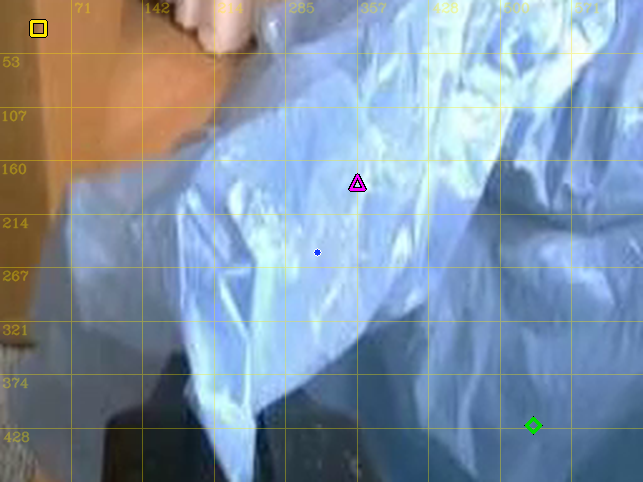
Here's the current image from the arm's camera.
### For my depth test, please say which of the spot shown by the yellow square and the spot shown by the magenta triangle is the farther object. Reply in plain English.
My answer is the spot shown by the yellow square.

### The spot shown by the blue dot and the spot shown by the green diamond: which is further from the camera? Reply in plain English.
The spot shown by the green diamond is deeper.

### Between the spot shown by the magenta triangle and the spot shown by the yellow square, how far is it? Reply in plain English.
About 34.8 cm apart.

